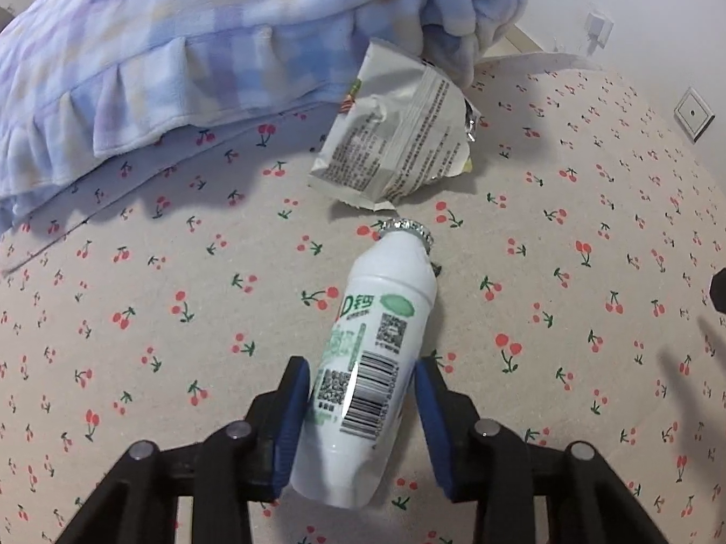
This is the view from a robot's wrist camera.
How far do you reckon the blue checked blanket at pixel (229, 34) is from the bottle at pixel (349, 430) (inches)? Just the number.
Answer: 7.4
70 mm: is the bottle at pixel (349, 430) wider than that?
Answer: no
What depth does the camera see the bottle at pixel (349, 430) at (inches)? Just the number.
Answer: 3.5
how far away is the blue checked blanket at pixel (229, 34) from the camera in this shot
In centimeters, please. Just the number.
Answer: 12.6
